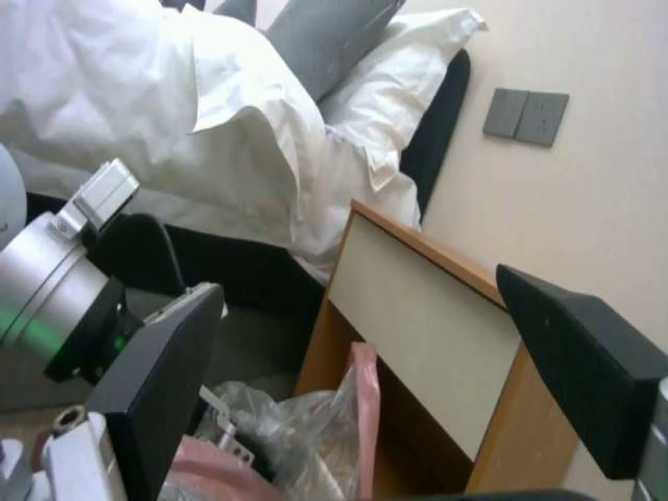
The distance from the camera to the spot at [458, 301] is 18.6 inches.
The camera depth at the spot at [62, 291] is 10.0 inches.
Behind the spot at [157, 275], at a greater camera distance, sits the spot at [360, 170], by 7.7 inches.
The 3D distance between the spot at [360, 170] and the spot at [278, 175] comes to 10.6 inches.
The distance of the spot at [458, 301] from the spot at [62, 291] is about 17.4 inches.
